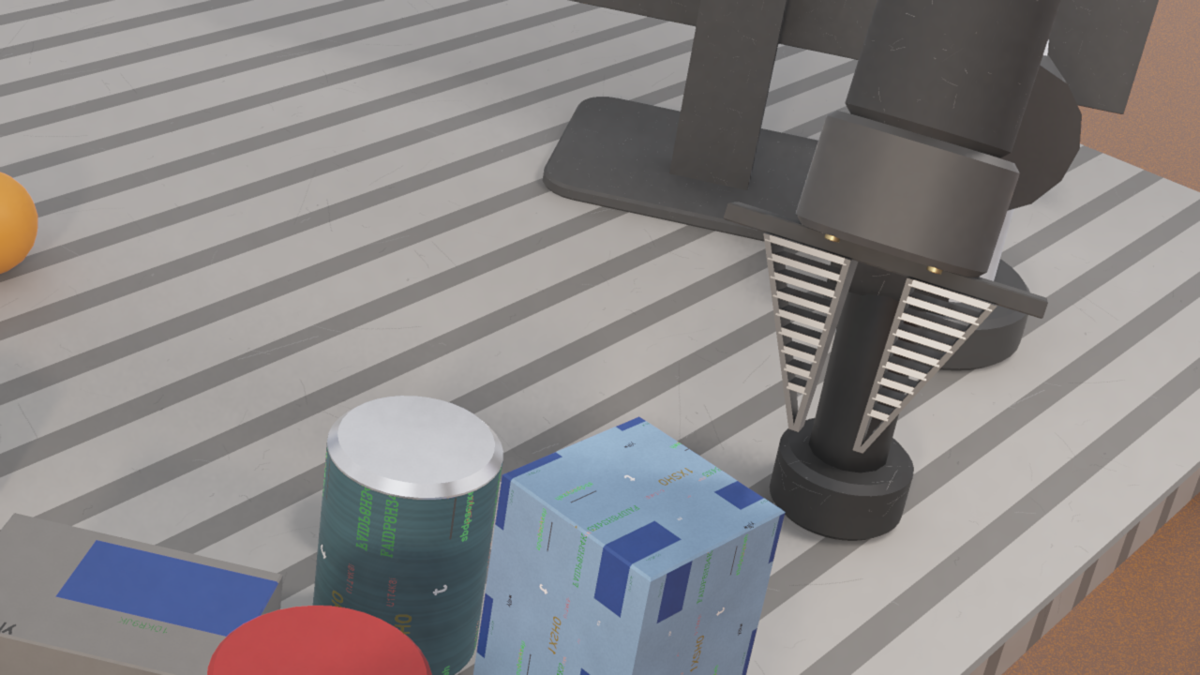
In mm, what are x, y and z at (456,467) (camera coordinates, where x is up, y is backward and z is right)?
(-53, -771, -59)

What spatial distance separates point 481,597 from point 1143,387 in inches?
20.25

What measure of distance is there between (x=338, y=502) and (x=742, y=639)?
8.09 inches

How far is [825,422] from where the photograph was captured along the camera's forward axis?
0.949 meters

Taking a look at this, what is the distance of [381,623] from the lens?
65.2 cm

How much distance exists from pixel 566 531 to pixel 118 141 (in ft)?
2.388

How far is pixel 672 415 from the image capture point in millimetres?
1040

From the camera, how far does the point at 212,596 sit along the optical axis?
73.3 cm

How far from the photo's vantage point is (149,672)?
692 mm

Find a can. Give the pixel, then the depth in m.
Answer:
(411, 521), 0.761 m

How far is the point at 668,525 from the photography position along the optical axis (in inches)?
23.90

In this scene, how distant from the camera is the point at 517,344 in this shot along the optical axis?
108.2cm

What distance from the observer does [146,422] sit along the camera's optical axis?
3.150ft

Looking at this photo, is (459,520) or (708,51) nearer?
(459,520)

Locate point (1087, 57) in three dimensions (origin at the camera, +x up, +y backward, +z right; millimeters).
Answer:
(183, -1227, 320)

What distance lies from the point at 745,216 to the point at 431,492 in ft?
0.685

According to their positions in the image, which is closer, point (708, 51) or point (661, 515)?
point (661, 515)

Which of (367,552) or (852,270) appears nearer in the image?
(852,270)
